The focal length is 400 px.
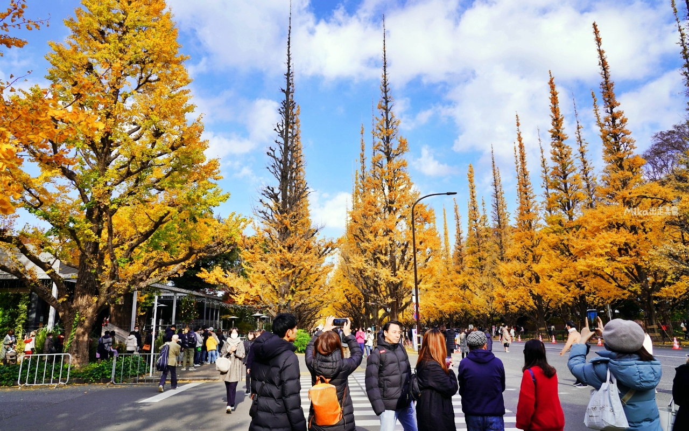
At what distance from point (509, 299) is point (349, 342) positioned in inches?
1352

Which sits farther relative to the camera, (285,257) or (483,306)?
(483,306)

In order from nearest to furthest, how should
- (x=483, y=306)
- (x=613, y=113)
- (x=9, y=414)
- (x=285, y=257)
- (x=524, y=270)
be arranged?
(x=9, y=414), (x=285, y=257), (x=613, y=113), (x=524, y=270), (x=483, y=306)

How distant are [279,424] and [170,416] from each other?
5.14 meters

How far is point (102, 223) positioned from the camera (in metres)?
13.3

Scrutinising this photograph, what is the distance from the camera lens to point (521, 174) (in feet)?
129

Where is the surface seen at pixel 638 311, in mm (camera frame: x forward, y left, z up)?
(37031, -27040, -8848)

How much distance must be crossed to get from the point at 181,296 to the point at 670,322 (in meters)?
34.1

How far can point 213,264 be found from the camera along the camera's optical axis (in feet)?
125

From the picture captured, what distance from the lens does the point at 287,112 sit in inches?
941

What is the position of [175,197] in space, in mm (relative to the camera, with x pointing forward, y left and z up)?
(13805, 5793, 601)

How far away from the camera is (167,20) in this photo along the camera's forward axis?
14492mm

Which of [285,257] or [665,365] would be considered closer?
[665,365]

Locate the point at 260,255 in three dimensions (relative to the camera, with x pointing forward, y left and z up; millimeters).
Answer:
(23219, 4833, -2284)

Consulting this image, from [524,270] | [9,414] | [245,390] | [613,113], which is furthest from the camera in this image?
[524,270]

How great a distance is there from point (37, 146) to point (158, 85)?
27.5 feet

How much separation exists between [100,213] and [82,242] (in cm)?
115

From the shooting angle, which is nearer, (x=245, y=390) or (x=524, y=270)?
(x=245, y=390)

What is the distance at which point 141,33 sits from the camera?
44.8 feet

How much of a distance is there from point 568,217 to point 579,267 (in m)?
8.99

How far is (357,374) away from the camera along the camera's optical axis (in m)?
15.6

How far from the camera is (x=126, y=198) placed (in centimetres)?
1280

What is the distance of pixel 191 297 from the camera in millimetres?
26172
